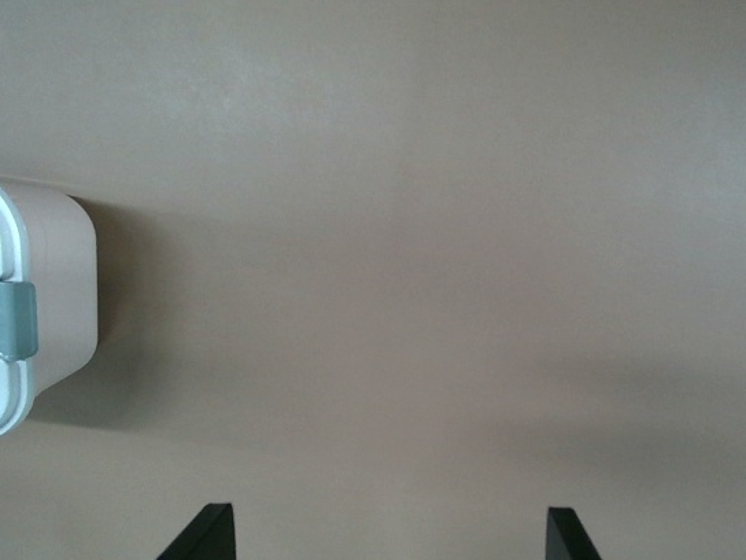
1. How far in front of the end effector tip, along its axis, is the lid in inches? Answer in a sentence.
The approach-axis offset between the TCP and the lid is 10.3 inches.
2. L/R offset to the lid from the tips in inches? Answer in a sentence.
Measured left/right from the fingertips, the lid sits 12.5 inches left.
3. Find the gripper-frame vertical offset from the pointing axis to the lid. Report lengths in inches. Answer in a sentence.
In the tool frame, the up-or-down offset from the tool line to the lid is 2.3 inches up.
